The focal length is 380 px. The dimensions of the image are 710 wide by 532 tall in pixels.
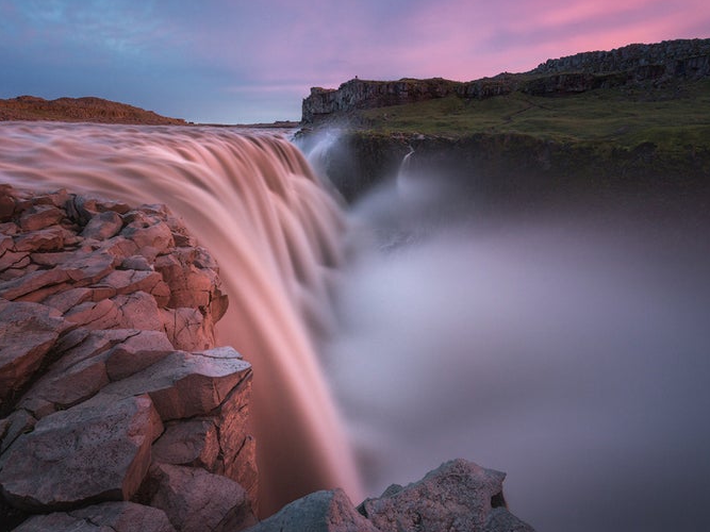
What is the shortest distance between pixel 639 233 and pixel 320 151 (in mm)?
20359

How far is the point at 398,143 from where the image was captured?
2587cm

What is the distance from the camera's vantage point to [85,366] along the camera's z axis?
4490mm

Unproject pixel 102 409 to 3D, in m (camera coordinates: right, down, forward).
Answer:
(-2.65, 1.50, 3.91)

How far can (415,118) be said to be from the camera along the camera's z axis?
39.4 meters

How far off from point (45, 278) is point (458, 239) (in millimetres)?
21118

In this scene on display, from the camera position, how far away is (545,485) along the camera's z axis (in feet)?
30.7

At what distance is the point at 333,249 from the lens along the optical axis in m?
20.9

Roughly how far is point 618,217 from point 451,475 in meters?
19.5

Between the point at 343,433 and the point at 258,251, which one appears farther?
the point at 258,251

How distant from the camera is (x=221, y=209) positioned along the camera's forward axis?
13.4 meters

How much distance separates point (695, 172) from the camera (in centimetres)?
1785

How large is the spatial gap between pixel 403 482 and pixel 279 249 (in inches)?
396

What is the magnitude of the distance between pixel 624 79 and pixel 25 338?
56966 mm

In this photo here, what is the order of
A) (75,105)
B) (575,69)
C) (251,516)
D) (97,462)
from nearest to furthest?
(97,462) → (251,516) → (75,105) → (575,69)

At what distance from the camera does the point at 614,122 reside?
27076 mm

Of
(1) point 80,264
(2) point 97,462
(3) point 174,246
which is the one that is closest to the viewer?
(2) point 97,462

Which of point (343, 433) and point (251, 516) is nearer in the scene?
point (251, 516)

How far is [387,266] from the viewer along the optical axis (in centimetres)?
2193

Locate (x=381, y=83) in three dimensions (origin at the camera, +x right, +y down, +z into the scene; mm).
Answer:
(3458, -24474, 51058)

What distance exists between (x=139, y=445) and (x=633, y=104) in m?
46.4

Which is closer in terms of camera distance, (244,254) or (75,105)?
(244,254)

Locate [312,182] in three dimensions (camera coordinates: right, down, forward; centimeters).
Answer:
(-291, -561, 2544)
